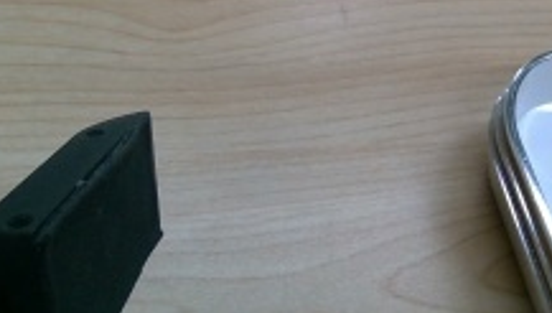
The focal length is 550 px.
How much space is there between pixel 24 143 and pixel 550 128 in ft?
0.53

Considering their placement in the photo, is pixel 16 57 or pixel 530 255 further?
pixel 16 57

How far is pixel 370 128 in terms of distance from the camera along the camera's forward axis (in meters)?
0.18

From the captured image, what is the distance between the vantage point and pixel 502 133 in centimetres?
15.0

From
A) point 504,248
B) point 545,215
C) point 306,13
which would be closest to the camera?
point 545,215

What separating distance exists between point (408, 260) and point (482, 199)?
1.27 inches

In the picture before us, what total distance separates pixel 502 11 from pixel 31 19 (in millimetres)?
171

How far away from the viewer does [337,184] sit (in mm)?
165

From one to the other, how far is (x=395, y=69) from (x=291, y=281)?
3.23 inches

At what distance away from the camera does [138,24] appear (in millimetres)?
189

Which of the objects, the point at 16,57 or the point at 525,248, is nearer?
the point at 525,248

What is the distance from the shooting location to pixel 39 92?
0.569ft

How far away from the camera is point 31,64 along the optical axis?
0.18 meters

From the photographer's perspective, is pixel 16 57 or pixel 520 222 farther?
pixel 16 57

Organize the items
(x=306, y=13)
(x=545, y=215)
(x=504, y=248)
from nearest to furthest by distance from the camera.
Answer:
(x=545, y=215), (x=504, y=248), (x=306, y=13)

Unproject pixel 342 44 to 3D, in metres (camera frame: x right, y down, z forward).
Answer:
(0.024, -0.040, 0.192)

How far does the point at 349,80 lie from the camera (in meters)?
0.18

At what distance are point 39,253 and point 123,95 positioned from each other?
11.5 cm

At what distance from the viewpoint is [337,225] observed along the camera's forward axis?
6.27 inches

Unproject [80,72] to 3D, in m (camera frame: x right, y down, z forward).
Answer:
(-0.061, -0.027, 0.178)

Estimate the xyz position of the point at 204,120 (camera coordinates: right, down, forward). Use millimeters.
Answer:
(-21, -11, 173)

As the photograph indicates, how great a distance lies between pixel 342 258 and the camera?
155 mm

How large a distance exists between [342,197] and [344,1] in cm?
8.0
